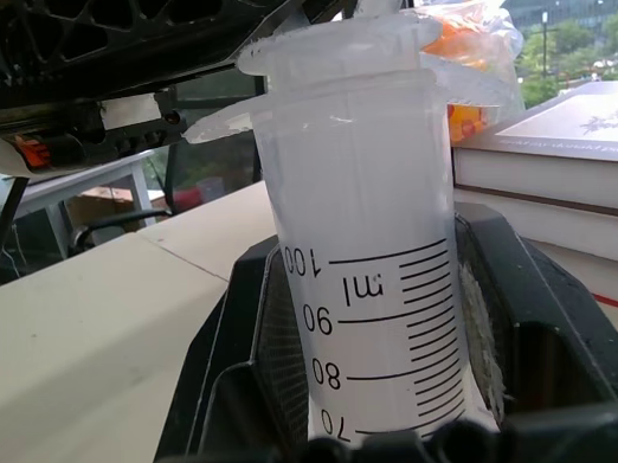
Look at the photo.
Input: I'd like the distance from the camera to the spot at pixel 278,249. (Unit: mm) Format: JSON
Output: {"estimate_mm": 87}
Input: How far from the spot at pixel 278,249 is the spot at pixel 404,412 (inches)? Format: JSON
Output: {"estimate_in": 1.4}
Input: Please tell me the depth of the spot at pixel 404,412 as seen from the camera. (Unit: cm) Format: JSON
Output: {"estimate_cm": 8.2}
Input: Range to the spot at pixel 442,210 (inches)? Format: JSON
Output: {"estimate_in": 3.1}
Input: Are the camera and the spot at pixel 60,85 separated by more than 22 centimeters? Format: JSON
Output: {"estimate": false}
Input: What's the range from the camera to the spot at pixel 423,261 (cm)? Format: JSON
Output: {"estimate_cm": 7.7}
